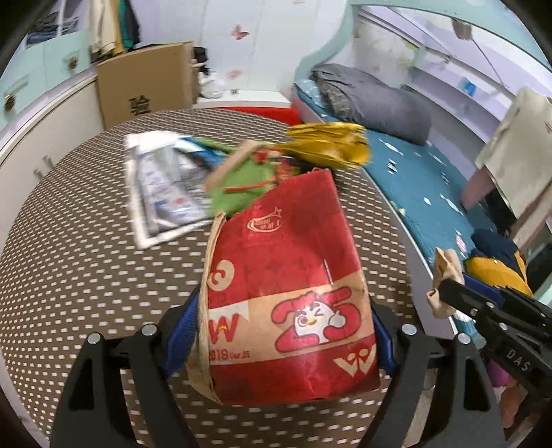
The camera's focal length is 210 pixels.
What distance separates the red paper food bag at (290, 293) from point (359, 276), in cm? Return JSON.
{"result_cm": 2.9}
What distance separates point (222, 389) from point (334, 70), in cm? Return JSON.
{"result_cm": 175.1}
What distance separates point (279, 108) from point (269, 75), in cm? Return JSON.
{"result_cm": 38.0}
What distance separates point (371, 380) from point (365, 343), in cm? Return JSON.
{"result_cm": 1.9}
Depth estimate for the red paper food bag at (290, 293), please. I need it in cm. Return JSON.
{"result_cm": 8.5}
